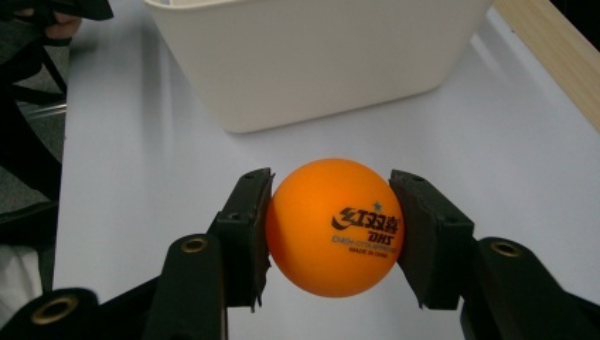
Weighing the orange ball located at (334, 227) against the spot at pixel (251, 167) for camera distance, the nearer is the orange ball located at (334, 227).
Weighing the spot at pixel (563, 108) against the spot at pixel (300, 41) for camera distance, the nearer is the spot at pixel (300, 41).
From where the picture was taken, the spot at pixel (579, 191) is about 26.6 centimetres away.
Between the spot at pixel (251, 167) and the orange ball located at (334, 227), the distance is 23.2 centimetres.
